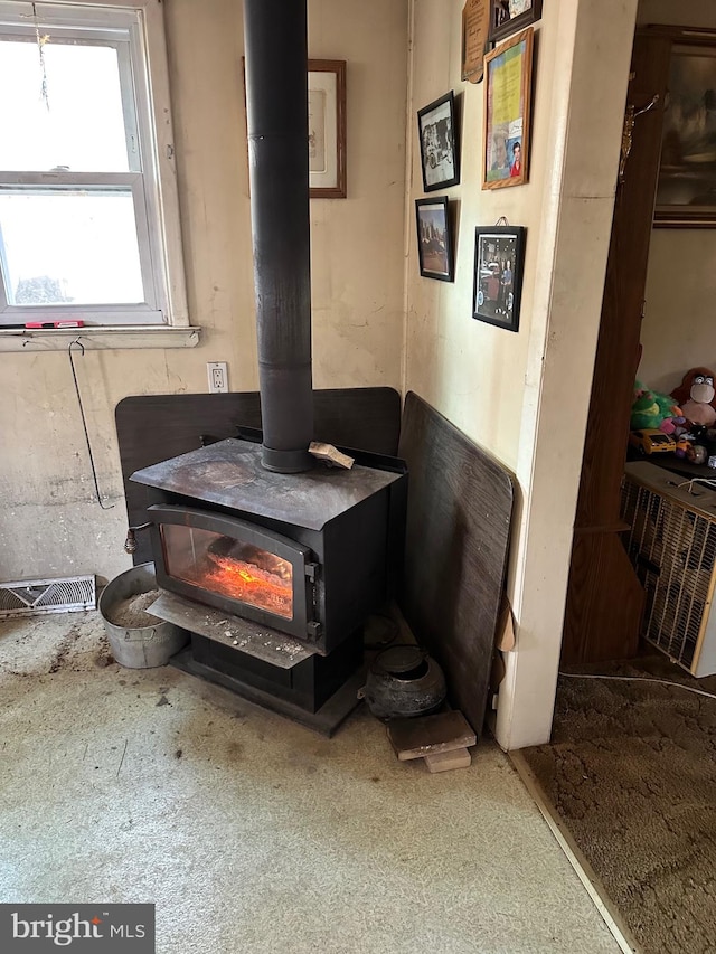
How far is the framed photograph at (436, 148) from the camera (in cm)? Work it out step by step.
Opposite edges: (436, 100), (443, 189)
Real size ≈ 27.4 cm
Size in pixels = √((443 − 436)² + (189 − 100)²) = 89 px
Focal length ≈ 640 px
Depth = focal length × real size ÷ size in pixels = 640 × 27.4 ÷ 89 = 197.0 cm
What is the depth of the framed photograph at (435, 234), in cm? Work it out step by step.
Opposite edges: (432, 197), (438, 281)
Real size ≈ 26.8 cm
Size in pixels = √((438 − 432)² + (281 − 197)²) = 84 px
Depth = focal length × real size ÷ size in pixels = 640 × 26.8 ÷ 84 = 204.2 cm
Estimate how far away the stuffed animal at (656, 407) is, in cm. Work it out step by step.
Opposite edges: (630, 421), (683, 421)
Real size ≈ 19.5 cm
Size in pixels = 683 − 630 = 53 px
Depth = focal length × real size ÷ size in pixels = 640 × 19.5 ÷ 53 = 235.5 cm
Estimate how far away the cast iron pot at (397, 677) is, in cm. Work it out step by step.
Opposite edges: (358, 691), (446, 691)
Real size ≈ 25.6 cm
Size in pixels = 446 − 358 = 88 px
Depth = focal length × real size ÷ size in pixels = 640 × 25.6 ÷ 88 = 186.2 cm
